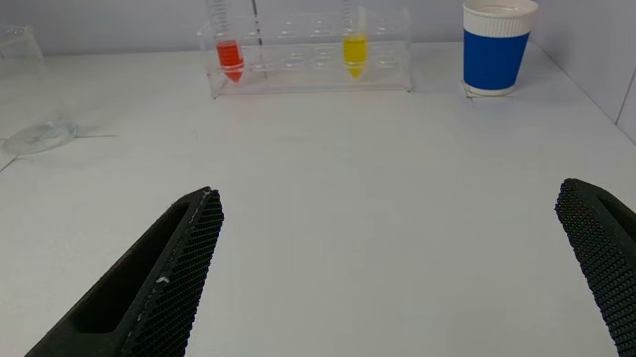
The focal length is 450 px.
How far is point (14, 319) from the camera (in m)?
0.27
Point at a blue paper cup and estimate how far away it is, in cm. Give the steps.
Pixel: (499, 16)
Endpoints: (463, 45), (525, 45)
Size in pixels = 525 - 463 = 62 px
Physical size ≈ 6.3 cm
Depth = focal length * physical size / size in pixels = 450 * 6.3 / 62 = 45.7 cm
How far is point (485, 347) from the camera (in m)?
0.25
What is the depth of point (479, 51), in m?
0.47
